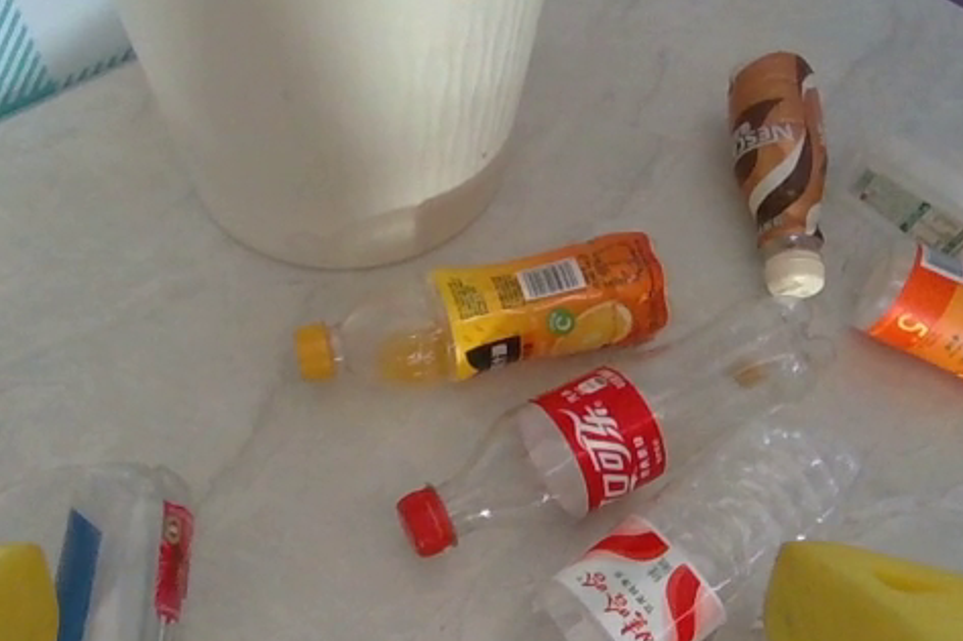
Horizontally, relative to the orange juice bottle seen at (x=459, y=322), is the red label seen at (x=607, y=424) left or right in the picture? -> Right.
To drag the red label across to the orange juice bottle, does it go up or down in the image? -> Up.
